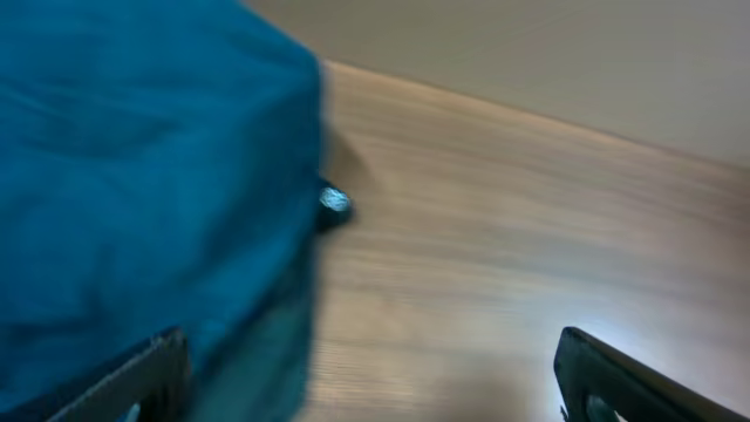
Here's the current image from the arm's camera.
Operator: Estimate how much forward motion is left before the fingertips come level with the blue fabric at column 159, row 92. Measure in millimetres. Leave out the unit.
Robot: 176
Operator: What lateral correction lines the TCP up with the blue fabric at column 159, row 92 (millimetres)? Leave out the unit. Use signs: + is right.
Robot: -136
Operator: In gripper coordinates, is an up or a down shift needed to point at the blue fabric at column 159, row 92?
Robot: up
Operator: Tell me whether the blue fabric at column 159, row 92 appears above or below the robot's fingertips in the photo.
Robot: above
